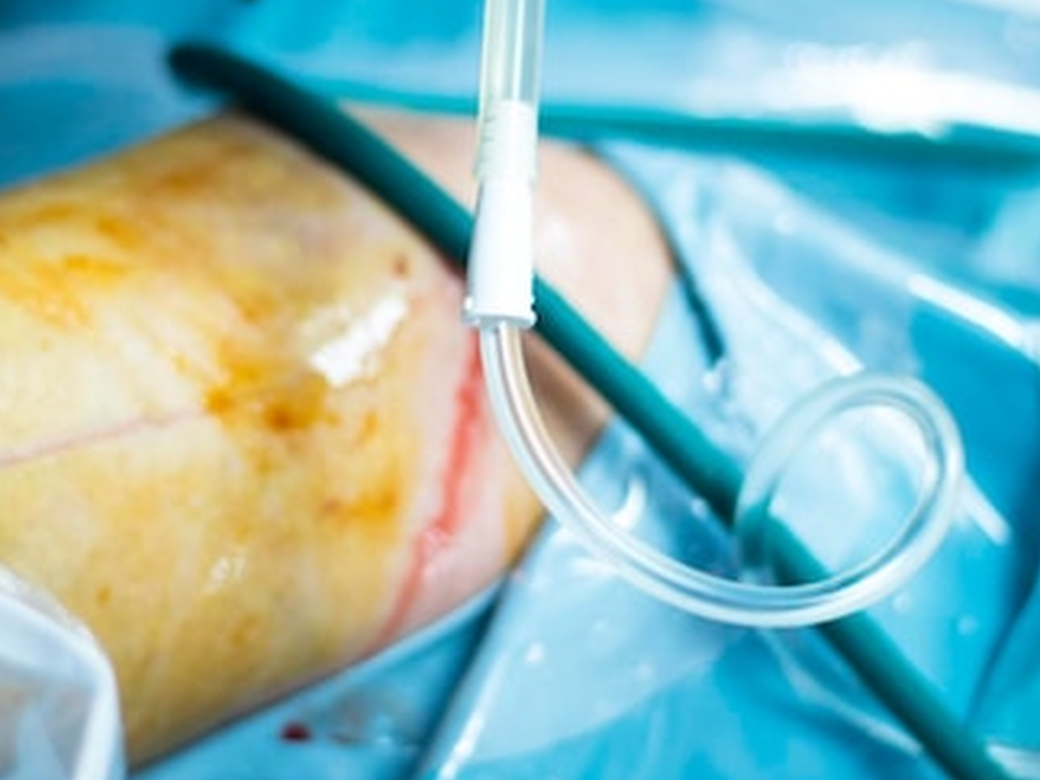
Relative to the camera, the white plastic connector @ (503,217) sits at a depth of 17 inches.
